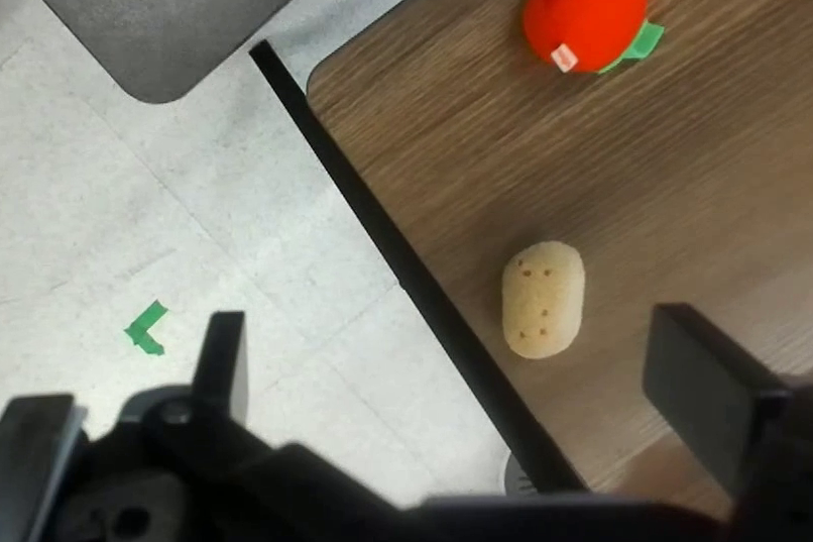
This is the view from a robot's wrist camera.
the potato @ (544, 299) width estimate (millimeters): 38
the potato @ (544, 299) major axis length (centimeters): 6
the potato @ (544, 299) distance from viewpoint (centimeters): 35
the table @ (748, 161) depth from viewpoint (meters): 0.37
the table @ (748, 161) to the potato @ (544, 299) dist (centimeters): 13
